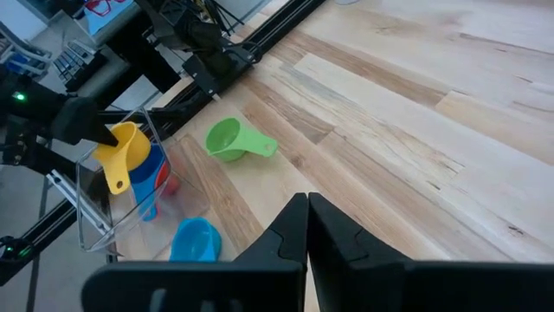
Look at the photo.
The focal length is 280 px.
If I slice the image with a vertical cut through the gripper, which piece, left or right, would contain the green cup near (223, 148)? left
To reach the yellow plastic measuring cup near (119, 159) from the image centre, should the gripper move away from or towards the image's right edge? away from
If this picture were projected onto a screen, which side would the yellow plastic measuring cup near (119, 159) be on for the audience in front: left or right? left
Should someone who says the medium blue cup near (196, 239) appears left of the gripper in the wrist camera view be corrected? no
